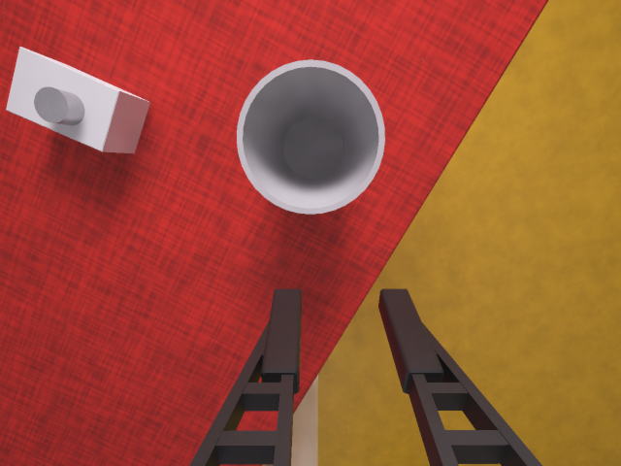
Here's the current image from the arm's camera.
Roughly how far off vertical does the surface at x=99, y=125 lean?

approx. 90°

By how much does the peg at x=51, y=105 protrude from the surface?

approx. 0.014 m

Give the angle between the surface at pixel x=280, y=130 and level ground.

approx. 83°

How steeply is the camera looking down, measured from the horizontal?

approx. 78°

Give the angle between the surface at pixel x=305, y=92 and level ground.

approx. 83°

